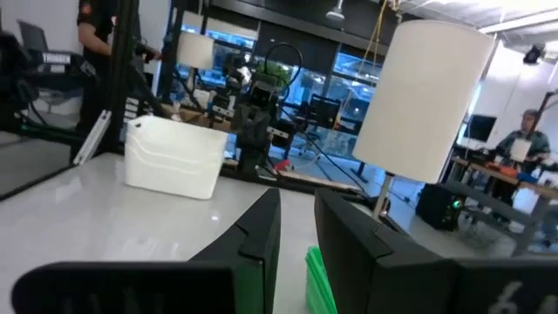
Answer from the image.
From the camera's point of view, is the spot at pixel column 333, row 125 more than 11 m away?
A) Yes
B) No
B
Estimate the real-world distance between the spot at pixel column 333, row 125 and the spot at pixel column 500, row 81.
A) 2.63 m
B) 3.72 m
A
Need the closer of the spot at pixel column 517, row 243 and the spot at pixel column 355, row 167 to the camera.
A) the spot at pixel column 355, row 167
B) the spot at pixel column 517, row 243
B
